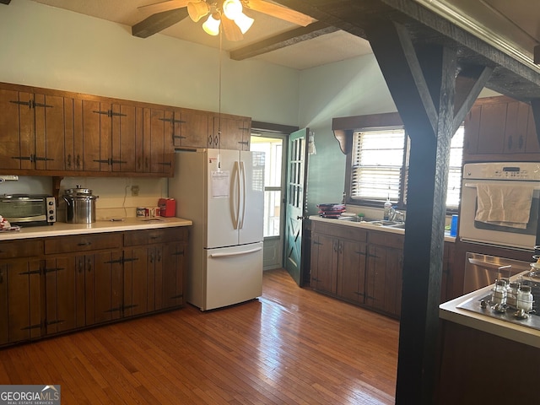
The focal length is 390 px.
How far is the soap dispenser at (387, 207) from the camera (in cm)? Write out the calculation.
Endpoints: (388, 196), (387, 220)
Real span ≈ 27.5 cm
Apparent span = √((388 − 387)² + (220 − 196)²) = 24 px
Distance = focal length × real span / apparent span = 390 × 27.5 / 24 = 446.9 cm
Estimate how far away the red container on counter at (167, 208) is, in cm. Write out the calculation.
Endpoints: (166, 197), (166, 217)
Real span ≈ 21.8 cm
Apparent span = 217 − 197 = 20 px
Distance = focal length × real span / apparent span = 390 × 21.8 / 20 = 425.1 cm
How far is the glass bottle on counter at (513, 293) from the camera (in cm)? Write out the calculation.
Endpoints: (514, 281), (510, 306)
Real span ≈ 12.3 cm
Apparent span = √((514 − 510)² + (306 − 281)²) = 25 px
Distance = focal length × real span / apparent span = 390 × 12.3 / 25 = 191.9 cm
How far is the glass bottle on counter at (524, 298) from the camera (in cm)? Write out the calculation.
Endpoints: (528, 285), (525, 312)
Real span ≈ 12.4 cm
Apparent span = √((528 − 525)² + (312 − 285)²) = 27 px
Distance = focal length × real span / apparent span = 390 × 12.4 / 27 = 179.1 cm
